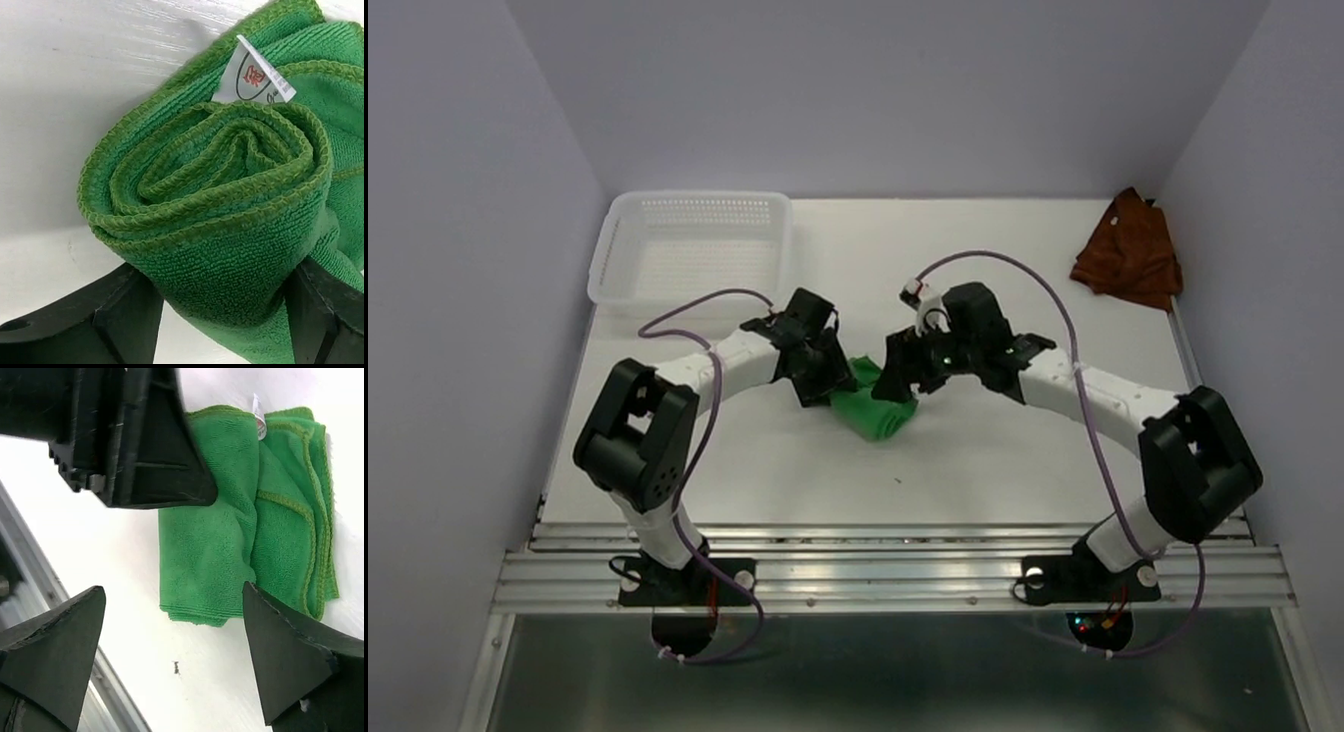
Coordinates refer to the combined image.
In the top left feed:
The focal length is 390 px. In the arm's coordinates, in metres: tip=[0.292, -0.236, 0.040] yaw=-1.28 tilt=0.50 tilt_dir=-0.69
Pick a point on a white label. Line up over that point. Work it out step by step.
White label: at (253, 75)
Going straight down, the gripper lands at: (224, 251)
Offset right in the picture: about 0.018 m
Offset up in the picture: about 0.063 m
Picture right, in the arm's axes = (cos(yaw), sin(yaw)) = (cos(-1.28), sin(-1.28)) = (0.287, -0.958)
Picture up, in the arm's axes = (-sin(yaw), cos(yaw)) = (0.958, 0.287)
Move = offset right * picture right + offset up * picture up = 0.018 * (0.287, -0.958) + 0.063 * (0.958, 0.287) = (0.066, 0.001) m
Target = tip + move = (0.292, -0.236) + (0.066, 0.001) = (0.358, -0.235) m
Distance to move = sqrt(0.066^2 + 0.001^2) = 0.066 m
Already lined up (within 0.02 m)? 0.066 >= 0.02, so no
